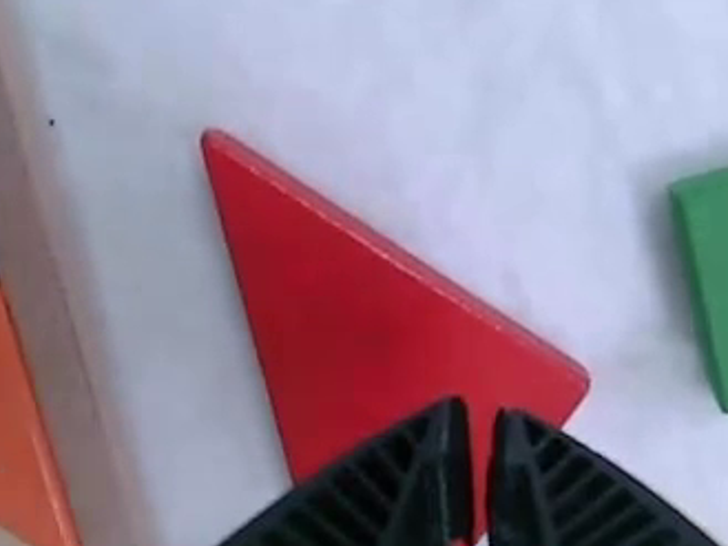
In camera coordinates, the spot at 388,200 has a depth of 6.1 inches.
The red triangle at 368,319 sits 5.9 inches from the camera.
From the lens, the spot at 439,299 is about 5.8 inches away.
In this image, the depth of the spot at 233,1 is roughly 6.0 inches.
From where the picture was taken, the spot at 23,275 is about 6.2 inches away.
